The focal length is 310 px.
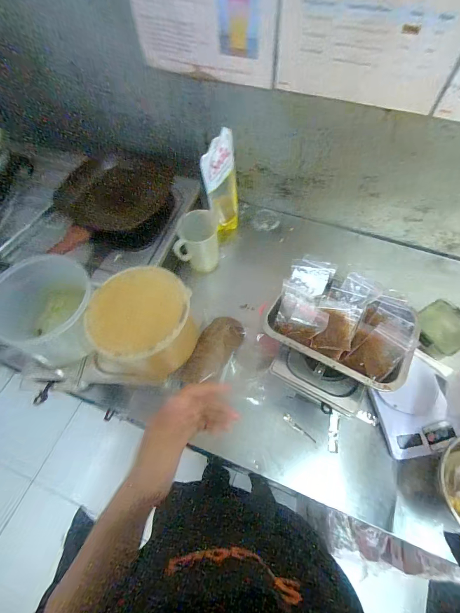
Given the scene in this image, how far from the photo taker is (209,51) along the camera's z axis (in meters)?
0.613

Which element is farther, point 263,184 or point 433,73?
point 263,184

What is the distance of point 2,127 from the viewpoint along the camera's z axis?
0.760 metres

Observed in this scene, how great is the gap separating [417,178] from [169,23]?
1.947ft

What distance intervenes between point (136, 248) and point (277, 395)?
0.462 metres

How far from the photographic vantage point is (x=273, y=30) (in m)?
0.545

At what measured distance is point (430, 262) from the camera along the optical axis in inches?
32.76

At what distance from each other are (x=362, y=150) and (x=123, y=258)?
0.578 metres

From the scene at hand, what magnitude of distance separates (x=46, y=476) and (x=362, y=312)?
4.746ft

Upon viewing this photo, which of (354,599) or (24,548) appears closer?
(354,599)

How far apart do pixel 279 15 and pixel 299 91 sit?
124 millimetres

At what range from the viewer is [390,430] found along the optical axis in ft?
1.909

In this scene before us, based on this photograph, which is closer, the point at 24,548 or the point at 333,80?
the point at 333,80

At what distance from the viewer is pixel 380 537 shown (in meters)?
0.789

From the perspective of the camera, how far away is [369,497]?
1.818 feet

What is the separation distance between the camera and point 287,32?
535 millimetres

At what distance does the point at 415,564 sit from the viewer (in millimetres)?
771

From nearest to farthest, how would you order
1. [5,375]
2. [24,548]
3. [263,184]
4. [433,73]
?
[433,73] → [263,184] → [24,548] → [5,375]

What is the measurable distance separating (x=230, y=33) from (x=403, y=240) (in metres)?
0.622

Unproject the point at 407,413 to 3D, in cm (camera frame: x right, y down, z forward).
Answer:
(34.0, 20.5, 58.7)

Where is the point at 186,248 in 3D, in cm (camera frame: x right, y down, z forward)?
(-10.6, -14.0, 74.3)

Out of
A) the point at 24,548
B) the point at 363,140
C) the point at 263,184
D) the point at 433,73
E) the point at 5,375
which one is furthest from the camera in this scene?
the point at 5,375

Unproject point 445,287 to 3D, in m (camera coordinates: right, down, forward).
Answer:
(0.590, -0.053, 0.841)
